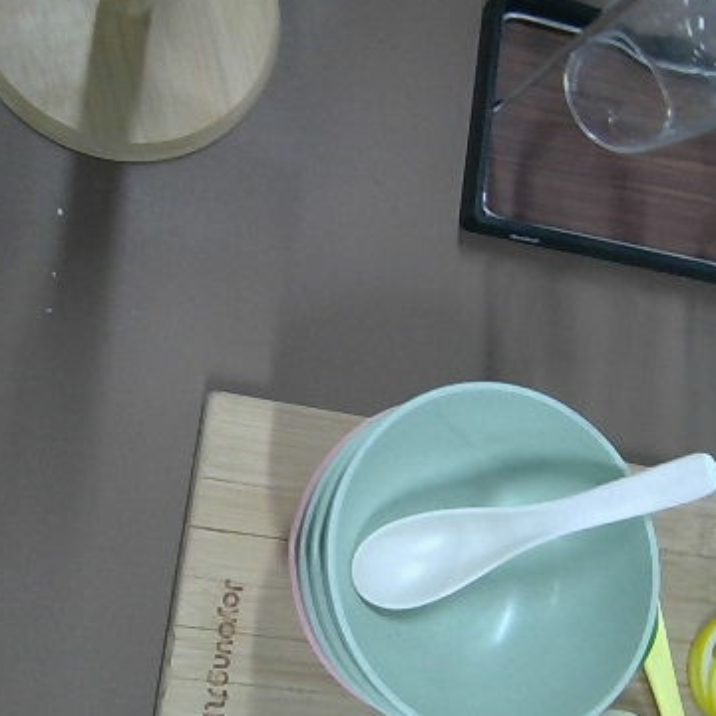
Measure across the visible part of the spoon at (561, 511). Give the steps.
True size ≈ 14.6 cm
Opposite edges: (355, 580), (714, 461)
Size in pixels = √((714 − 355)² + (580 − 461)²) = 378 px
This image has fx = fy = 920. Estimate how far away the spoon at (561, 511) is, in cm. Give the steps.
Depth = focal length × true size ÷ size in pixels = 920 × 14.6 ÷ 378 = 35.5 cm
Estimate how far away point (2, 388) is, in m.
0.410
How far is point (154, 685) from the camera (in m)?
0.414
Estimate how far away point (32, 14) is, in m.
0.417
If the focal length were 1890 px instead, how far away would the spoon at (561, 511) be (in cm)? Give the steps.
Depth = focal length × true size ÷ size in pixels = 1890 × 14.6 ÷ 378 = 73.0 cm
